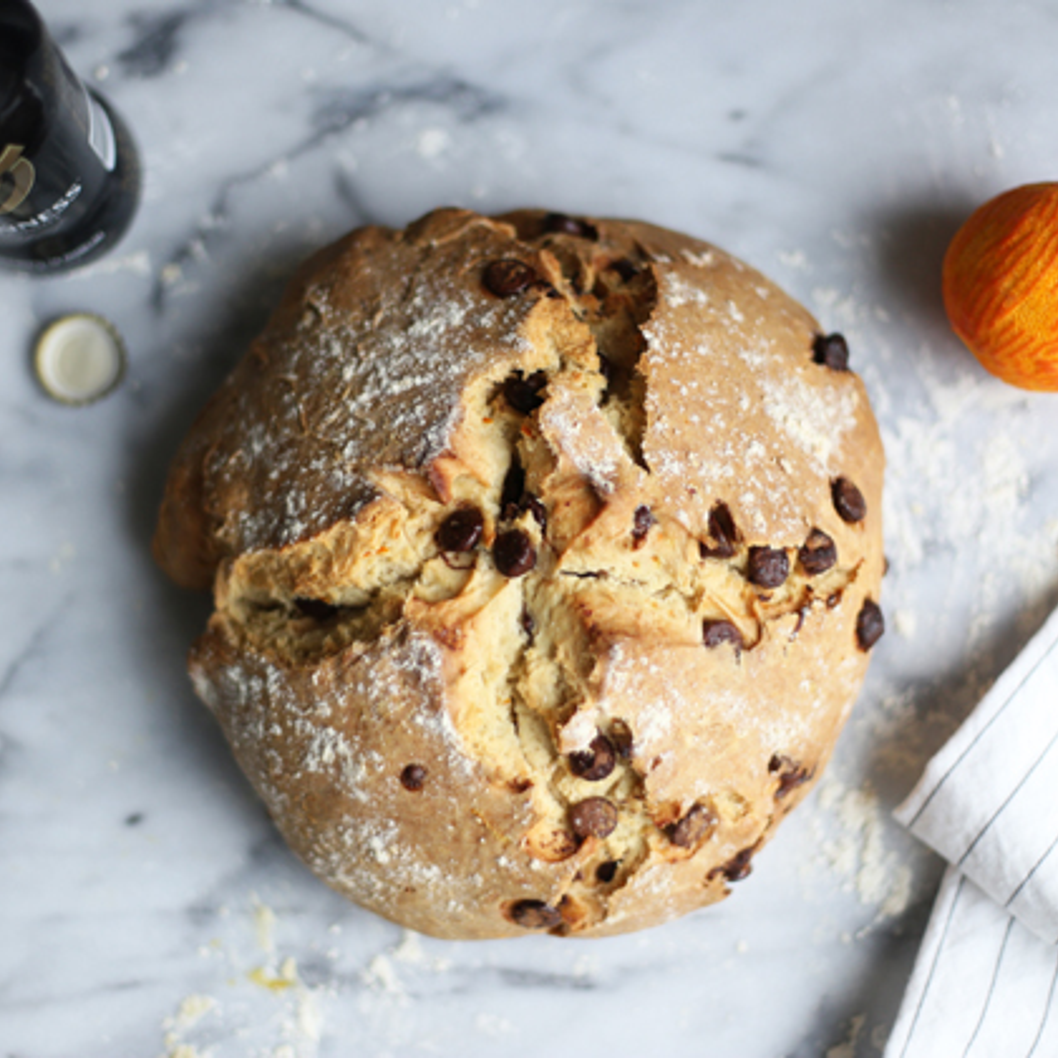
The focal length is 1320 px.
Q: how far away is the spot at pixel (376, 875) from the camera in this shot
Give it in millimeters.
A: 397
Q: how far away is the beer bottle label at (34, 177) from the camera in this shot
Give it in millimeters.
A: 394
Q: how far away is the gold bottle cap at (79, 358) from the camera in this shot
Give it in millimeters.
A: 459
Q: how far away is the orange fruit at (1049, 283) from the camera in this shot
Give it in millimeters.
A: 421
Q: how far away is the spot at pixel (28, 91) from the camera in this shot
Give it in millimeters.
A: 377
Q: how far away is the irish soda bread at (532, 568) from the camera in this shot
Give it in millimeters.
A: 370
